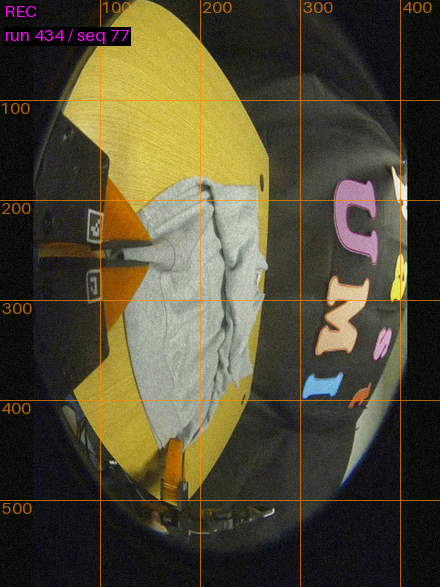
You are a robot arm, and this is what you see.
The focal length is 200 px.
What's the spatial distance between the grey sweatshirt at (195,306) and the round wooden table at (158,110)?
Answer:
around 218 mm
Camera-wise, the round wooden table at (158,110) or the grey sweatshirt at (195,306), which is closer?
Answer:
the round wooden table
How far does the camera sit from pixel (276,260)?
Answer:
around 684 mm
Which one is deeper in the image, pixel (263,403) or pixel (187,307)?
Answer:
pixel (263,403)
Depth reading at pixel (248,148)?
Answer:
around 340 mm
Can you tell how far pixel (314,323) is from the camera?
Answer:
around 690 mm
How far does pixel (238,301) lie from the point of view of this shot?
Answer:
around 338 mm
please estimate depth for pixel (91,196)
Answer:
around 57 mm
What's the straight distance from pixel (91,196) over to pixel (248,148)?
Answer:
around 418 mm
